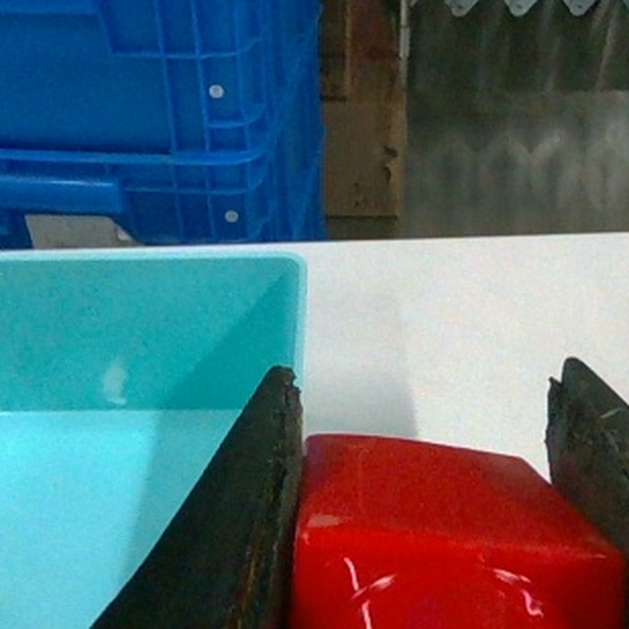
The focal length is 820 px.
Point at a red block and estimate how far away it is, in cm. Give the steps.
Location: (448, 577)
Edge pixels: (292, 565), (625, 565)
Span in the image = 625 - 292 = 333 px
Real span ~ 3.2 cm
Depth = focal length * real span / span in the image = 820 * 3.2 / 333 = 7.9 cm
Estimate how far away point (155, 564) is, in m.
0.068
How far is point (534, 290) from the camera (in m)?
0.565
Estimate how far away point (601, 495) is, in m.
0.086
